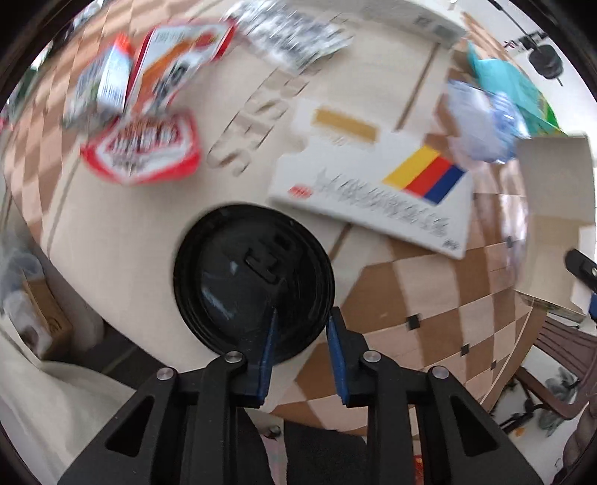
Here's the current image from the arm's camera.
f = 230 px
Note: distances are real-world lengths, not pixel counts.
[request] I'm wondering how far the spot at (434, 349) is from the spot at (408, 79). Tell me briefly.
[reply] 25.5cm
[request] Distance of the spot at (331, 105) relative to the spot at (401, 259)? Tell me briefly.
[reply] roughly 13.2cm
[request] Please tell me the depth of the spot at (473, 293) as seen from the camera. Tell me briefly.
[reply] The depth is 17.1cm.
